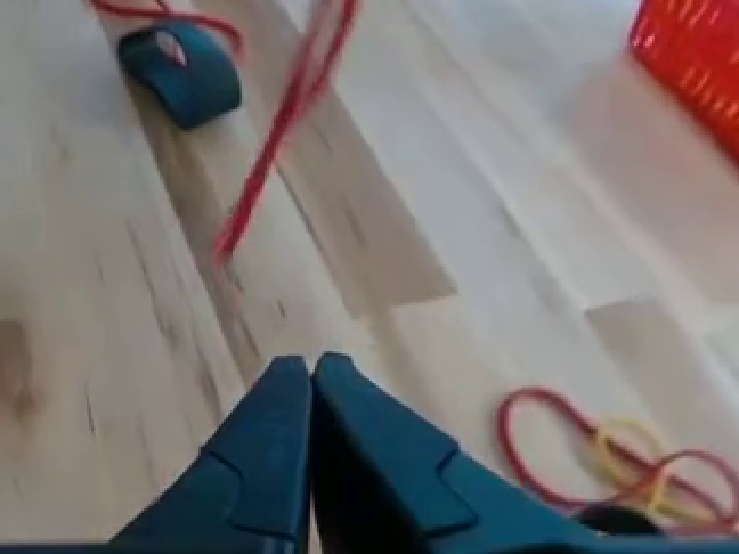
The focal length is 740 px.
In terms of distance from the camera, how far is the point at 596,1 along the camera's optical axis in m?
0.44

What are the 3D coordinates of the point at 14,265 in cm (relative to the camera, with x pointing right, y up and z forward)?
(-11.0, 0.3, 21.6)

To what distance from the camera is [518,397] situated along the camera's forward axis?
25.1 cm

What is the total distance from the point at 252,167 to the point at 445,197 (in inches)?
3.04

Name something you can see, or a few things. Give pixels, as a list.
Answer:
- blurred red strand (299, 67)

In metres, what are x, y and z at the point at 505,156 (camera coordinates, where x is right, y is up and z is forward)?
(0.056, 0.051, 0.326)

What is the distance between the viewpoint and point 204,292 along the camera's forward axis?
234 mm

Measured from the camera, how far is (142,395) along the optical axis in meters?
0.21

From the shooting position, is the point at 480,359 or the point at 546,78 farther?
the point at 546,78

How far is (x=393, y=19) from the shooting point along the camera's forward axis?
1.195ft

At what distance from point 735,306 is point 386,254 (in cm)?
14.4

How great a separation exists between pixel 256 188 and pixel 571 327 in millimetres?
123

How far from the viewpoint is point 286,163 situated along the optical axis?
0.28 m

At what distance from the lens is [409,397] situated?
23.7 centimetres

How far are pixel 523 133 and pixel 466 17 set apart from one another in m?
0.08

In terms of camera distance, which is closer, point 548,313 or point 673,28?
point 548,313

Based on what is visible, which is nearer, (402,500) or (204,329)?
(402,500)

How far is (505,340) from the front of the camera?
264 mm
